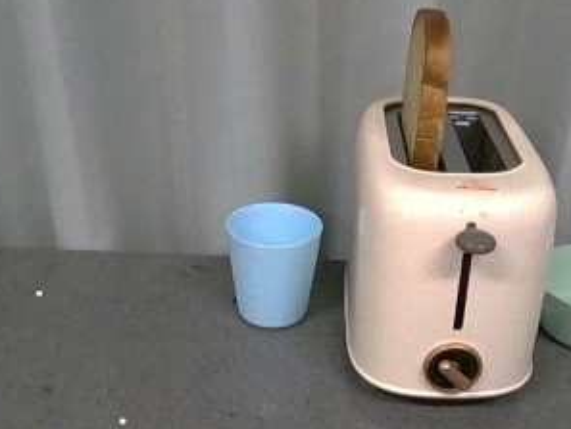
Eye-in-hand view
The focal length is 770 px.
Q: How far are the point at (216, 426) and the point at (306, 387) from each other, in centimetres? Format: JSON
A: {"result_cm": 7.8}
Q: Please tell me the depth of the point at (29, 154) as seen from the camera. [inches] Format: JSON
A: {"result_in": 28.6}
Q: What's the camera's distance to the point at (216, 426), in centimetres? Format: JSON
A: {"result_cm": 51.7}
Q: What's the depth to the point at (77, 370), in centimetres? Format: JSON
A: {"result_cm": 57.1}
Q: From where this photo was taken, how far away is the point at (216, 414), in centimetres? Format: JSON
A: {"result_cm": 52.8}
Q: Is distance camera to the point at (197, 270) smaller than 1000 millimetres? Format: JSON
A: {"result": true}
